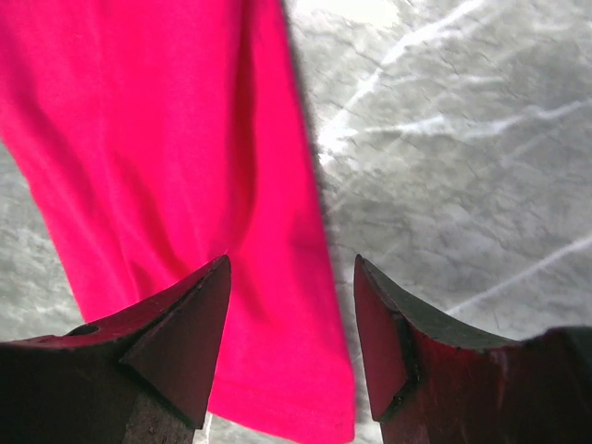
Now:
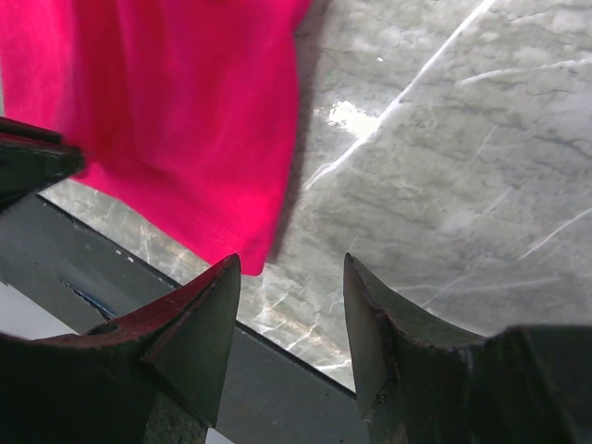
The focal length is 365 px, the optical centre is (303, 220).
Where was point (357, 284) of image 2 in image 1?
on the gripper
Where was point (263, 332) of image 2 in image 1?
out of view
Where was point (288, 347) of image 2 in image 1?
out of view
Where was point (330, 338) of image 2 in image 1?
out of view
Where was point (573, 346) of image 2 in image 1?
on the gripper
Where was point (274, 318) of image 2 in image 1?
out of view
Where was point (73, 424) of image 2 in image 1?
on the gripper
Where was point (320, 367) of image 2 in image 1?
out of view
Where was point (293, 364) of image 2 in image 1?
out of view
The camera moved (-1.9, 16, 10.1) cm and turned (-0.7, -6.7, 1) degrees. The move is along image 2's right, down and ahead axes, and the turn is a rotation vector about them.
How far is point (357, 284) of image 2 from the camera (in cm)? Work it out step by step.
In image 1: it moves with the camera, so can't triangulate
Depth by eye ~ 11.1 cm
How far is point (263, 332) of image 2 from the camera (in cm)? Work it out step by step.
In image 1: out of view, so can't triangulate
Depth by eye ~ 22.1 cm
